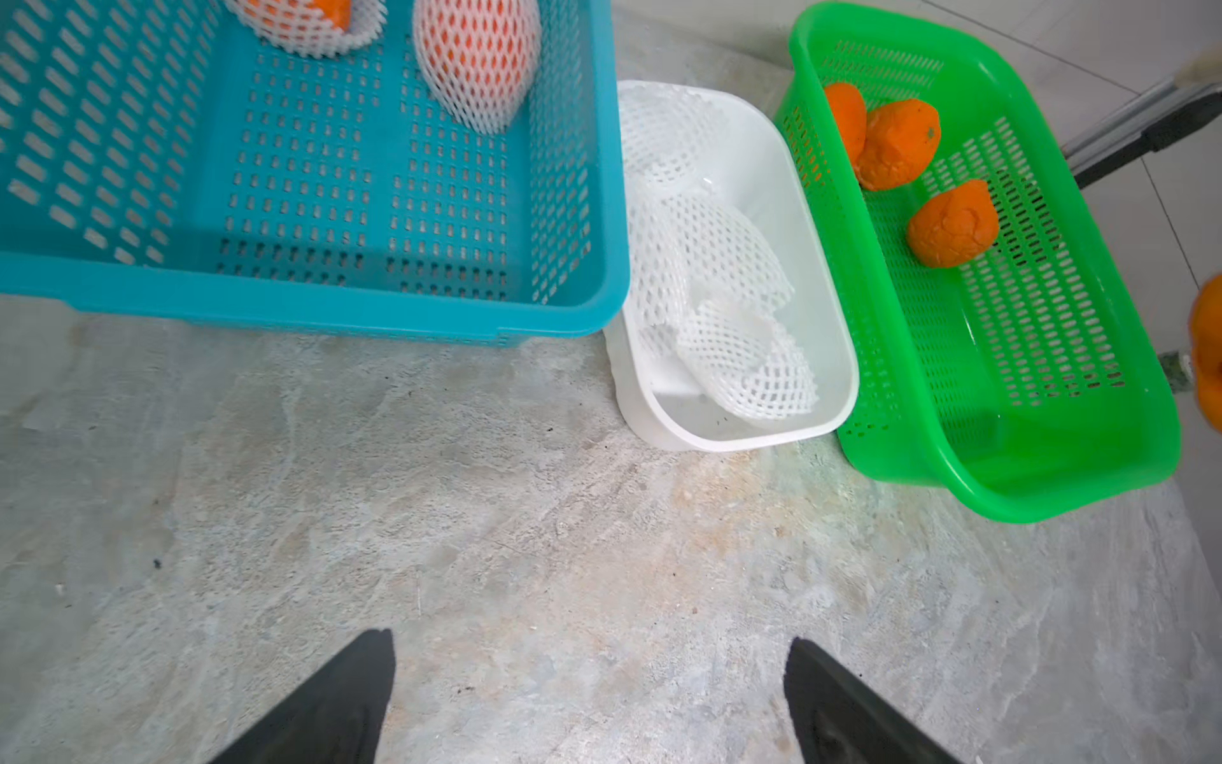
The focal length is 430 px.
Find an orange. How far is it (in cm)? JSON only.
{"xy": [952, 226], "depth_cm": 37.2}
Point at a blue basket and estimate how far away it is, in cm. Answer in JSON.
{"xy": [303, 200], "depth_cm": 26.5}
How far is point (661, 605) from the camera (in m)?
0.268
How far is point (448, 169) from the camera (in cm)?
30.0
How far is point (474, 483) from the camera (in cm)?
25.3
